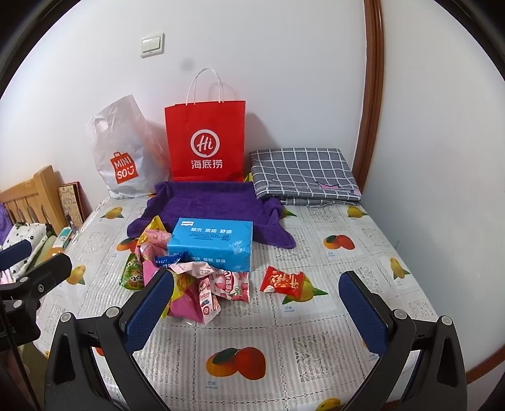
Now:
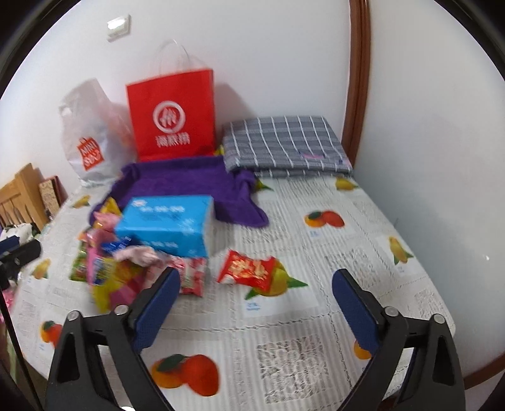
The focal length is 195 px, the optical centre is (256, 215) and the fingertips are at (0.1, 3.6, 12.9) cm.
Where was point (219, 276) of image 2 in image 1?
[261, 286]
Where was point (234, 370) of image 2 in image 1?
[276, 357]
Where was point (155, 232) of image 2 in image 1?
[208, 250]
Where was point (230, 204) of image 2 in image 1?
[264, 228]
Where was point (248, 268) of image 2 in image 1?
[285, 280]
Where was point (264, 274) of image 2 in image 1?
[296, 285]
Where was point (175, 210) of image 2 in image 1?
[224, 232]
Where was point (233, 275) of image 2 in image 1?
[274, 286]
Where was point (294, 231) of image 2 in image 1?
[316, 252]
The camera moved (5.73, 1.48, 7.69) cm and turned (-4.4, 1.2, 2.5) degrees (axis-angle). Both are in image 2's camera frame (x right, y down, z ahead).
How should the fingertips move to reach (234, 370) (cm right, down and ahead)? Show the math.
In image 1: (276, 357)
Lens distortion: too large to triangulate
Depth ≈ 16.3 cm
Right of the camera ≈ -2.4 cm
Down from the camera ≈ 17.0 cm
From the fingertips = (right, down, depth) - fingertips = (-2.4, 17.0, 16.3) - (0.1, 3.6, 12.9) = (-2.5, 13.4, 3.4) cm
Would closing now pinch that exact spot? no
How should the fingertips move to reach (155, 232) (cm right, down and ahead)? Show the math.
In image 1: (208, 250)
Lens distortion: too large to triangulate
Depth ≈ 25.4 cm
Right of the camera ≈ -14.6 cm
Down from the camera ≈ 2.5 cm
From the fingertips = (right, down, depth) - fingertips = (-14.6, 2.5, 25.4) - (0.1, 3.6, 12.9) = (-14.7, -1.1, 12.5) cm
Would closing now pinch that exact spot? no
